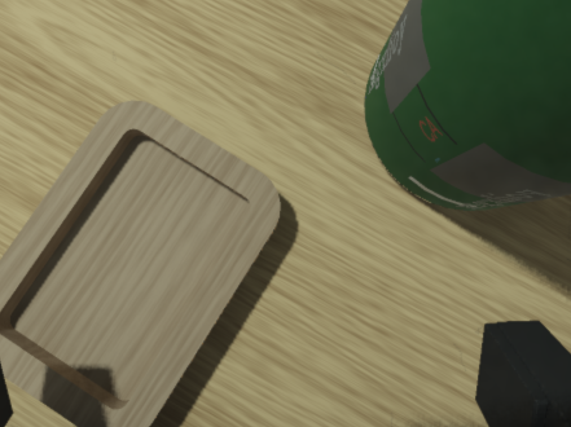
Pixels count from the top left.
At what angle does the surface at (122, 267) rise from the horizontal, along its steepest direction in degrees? 0°
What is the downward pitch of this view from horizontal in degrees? 86°
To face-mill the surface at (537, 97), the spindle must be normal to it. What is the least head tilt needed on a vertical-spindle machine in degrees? 90°
